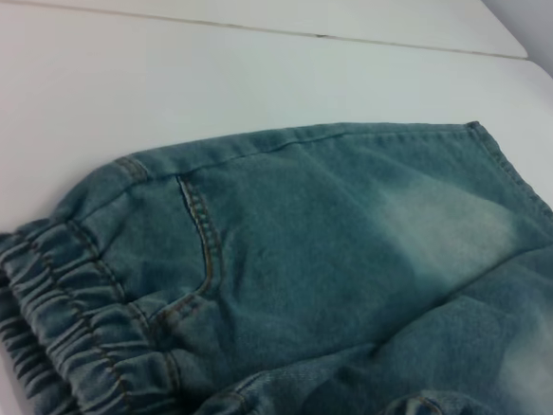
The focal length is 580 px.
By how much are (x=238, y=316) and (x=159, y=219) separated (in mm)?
66

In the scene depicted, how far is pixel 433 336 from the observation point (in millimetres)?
318

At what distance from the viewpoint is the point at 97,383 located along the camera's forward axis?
21.8cm

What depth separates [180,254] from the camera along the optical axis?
0.954 ft

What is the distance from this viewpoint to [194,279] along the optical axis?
285mm

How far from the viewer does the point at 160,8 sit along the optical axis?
0.433 metres

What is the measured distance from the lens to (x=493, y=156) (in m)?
0.563

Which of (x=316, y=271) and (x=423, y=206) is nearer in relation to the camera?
(x=316, y=271)

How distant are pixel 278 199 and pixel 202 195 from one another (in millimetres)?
55

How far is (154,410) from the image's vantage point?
8.88 inches

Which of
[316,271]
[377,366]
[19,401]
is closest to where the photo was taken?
[19,401]

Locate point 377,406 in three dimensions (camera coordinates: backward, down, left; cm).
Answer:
(-27.4, 9.4, -4.7)

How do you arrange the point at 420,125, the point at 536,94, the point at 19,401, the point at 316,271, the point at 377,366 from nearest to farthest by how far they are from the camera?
the point at 19,401, the point at 377,366, the point at 316,271, the point at 420,125, the point at 536,94

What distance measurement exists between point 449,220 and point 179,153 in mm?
227

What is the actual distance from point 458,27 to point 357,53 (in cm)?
27.7

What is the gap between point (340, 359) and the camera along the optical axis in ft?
0.949

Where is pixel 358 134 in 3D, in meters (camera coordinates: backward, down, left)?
(-0.458, -0.058, -0.064)

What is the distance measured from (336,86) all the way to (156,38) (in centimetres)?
16.6

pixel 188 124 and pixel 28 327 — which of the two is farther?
pixel 188 124

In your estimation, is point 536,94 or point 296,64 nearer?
point 296,64

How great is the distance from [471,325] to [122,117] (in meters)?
0.235

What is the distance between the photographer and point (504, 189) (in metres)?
0.534

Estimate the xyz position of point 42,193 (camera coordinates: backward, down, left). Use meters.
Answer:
(-0.278, -0.007, 0.113)
